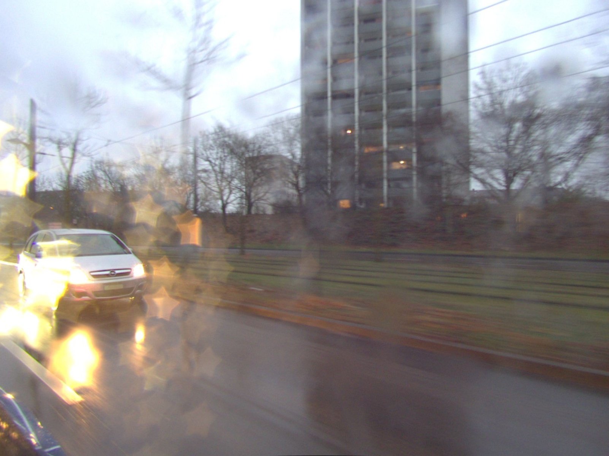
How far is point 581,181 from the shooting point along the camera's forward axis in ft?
84.5

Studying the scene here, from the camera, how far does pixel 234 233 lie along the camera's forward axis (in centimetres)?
4229

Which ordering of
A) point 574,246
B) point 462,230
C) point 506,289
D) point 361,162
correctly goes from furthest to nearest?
1. point 361,162
2. point 462,230
3. point 574,246
4. point 506,289

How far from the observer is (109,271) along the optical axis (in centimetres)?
853

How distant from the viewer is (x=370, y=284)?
9.90 meters

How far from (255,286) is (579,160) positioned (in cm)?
2873

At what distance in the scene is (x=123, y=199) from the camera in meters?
61.1

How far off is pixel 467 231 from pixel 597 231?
287 inches

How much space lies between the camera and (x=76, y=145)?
55.9 feet

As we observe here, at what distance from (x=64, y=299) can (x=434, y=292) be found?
7.84 meters

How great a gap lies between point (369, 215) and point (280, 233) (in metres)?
9.39

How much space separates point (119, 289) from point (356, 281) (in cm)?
580

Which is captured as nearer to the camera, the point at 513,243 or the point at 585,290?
the point at 585,290

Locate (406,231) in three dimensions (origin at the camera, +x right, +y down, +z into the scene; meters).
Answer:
(7.98, 0.26, 29.34)

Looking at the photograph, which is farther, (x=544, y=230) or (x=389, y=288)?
(x=544, y=230)

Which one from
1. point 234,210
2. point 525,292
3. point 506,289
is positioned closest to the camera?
point 525,292

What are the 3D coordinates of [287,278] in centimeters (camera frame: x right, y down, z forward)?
(-52, 152, 1176)

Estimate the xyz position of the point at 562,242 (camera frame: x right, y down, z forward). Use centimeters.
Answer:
(1483, 79, 2113)

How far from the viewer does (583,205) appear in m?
23.5

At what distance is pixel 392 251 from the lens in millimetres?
27054

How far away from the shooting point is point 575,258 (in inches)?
724

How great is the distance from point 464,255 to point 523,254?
316cm

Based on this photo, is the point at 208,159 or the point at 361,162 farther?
the point at 208,159
